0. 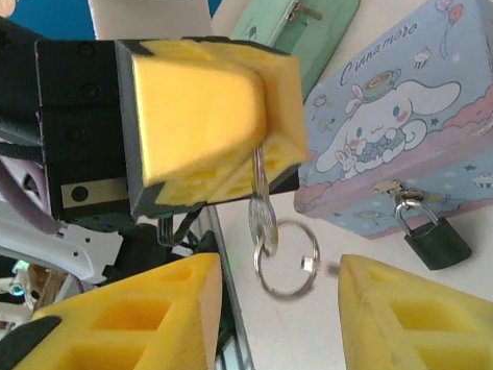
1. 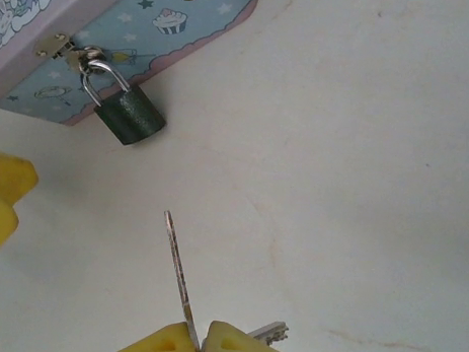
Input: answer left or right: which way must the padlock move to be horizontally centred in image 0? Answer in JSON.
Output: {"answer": "left"}
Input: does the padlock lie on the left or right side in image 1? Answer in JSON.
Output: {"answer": "left"}
